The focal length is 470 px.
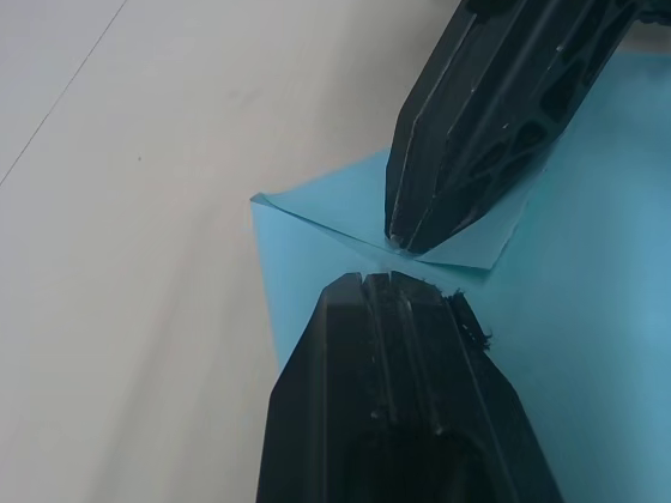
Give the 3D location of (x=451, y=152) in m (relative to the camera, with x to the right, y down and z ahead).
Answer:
(0.021, -0.018, 0.086)

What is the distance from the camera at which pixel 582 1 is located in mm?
77

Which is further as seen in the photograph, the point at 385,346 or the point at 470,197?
the point at 470,197

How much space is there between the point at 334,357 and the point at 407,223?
0.041 m

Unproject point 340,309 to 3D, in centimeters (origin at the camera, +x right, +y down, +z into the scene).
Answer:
(0.1, 0.9, 7.1)

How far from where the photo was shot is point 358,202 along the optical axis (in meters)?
0.115

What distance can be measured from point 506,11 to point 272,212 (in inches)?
2.71

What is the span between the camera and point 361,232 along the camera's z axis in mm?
109

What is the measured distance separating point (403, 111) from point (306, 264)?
4.2 cm

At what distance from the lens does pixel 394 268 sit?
10.1cm

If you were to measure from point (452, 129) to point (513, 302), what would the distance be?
0.123 ft

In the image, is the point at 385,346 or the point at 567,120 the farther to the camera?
the point at 567,120

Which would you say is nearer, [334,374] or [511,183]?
[334,374]

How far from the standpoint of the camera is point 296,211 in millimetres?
119

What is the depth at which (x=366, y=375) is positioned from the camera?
0.061 m

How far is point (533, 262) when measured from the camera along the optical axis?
9.9 cm

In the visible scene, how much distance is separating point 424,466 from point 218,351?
85mm

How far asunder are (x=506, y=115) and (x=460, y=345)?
0.144 ft

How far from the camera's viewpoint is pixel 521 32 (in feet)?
0.259

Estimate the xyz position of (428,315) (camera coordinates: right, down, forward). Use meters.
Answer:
(0.014, 0.009, 0.070)

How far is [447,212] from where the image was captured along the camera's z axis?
3.64 inches
